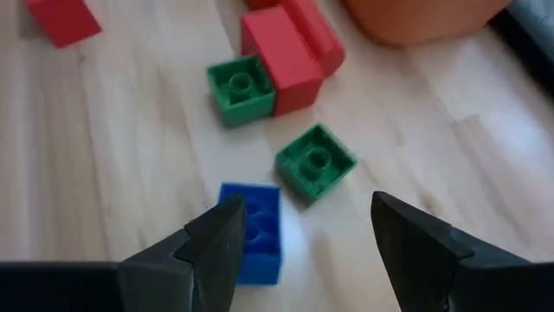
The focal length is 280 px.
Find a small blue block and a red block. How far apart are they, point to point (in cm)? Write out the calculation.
Small blue block: at (255, 233), depth ≈ 12.8 cm
Red block: at (279, 57), depth ≈ 16.6 cm
Difference across the image ≈ 9.4 cm
Depth difference = 16.6 − 12.8 = 3.8 cm
Total distance = √(difference across the image² + depth difference²) = √(9.4² + 3.8²) = 10.1 cm
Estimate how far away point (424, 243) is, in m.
0.07
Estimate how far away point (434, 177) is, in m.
0.18
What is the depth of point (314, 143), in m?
0.16
